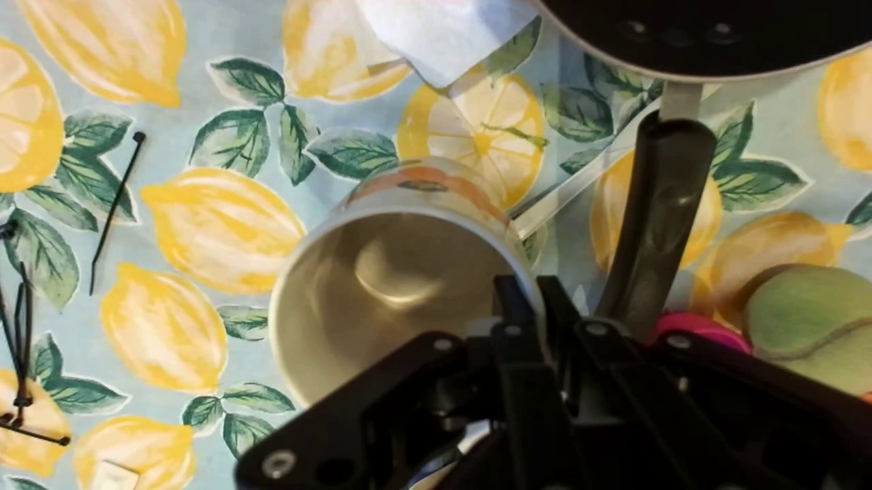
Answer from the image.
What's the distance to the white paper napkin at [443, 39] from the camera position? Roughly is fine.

around 213 millimetres

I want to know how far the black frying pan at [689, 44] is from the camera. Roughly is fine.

around 181 millimetres

